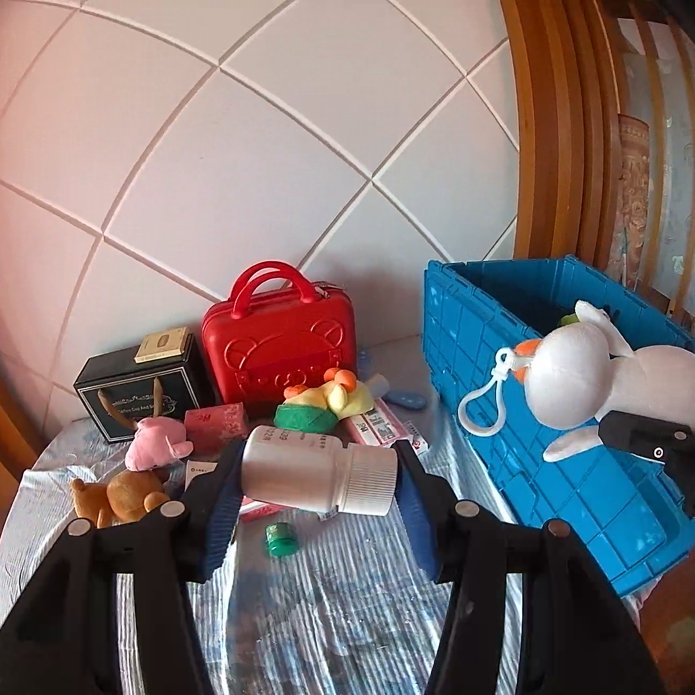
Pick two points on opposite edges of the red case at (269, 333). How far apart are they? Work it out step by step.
Physical size ≈ 28.5 cm
Edges: (208, 363), (348, 297)
Apparent size = √((348 - 208)² + (363 - 297)²) = 155 px
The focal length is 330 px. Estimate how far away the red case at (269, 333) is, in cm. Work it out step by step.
Distance from the camera = focal length × physical size / apparent size = 330 × 28.5 / 155 = 60.7 cm
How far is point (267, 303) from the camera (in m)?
0.596
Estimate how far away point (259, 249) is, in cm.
65.6
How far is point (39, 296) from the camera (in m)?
0.526
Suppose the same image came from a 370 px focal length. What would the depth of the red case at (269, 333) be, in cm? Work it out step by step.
Distance from the camera = focal length × physical size / apparent size = 370 × 28.5 / 155 = 68.0 cm
